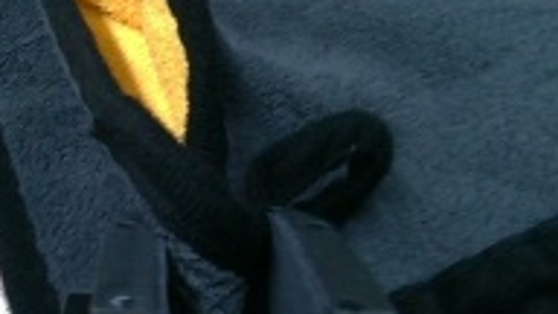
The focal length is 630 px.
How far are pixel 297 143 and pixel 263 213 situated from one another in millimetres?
22

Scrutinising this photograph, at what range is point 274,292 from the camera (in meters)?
0.093

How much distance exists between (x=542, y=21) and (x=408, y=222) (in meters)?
0.070

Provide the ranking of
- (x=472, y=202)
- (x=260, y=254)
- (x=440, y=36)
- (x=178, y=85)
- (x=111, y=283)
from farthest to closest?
(x=440, y=36) → (x=178, y=85) → (x=472, y=202) → (x=260, y=254) → (x=111, y=283)

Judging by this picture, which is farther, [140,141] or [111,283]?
[140,141]

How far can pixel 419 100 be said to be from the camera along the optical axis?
0.489 ft

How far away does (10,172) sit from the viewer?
0.154 metres

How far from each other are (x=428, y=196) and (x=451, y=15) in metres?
0.064

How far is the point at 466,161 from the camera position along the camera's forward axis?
128 mm

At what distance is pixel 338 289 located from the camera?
0.075 m

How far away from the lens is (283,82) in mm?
157

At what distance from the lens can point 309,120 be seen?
0.469ft

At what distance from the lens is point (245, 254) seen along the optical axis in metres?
0.096

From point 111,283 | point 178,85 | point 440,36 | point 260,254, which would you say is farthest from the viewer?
point 440,36

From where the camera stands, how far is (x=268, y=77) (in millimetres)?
159

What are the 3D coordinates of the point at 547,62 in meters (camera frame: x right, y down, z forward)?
(0.055, -0.019, 0.148)

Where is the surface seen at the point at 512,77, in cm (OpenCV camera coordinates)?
(4.8, -1.6, 14.7)

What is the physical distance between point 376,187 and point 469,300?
30 millimetres

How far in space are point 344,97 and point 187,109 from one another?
0.124 ft

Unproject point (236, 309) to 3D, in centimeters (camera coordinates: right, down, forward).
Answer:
(-0.6, 2.3, 9.5)

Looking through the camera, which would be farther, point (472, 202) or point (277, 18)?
point (277, 18)

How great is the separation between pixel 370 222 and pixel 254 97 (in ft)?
0.156

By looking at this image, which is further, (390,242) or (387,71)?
(387,71)
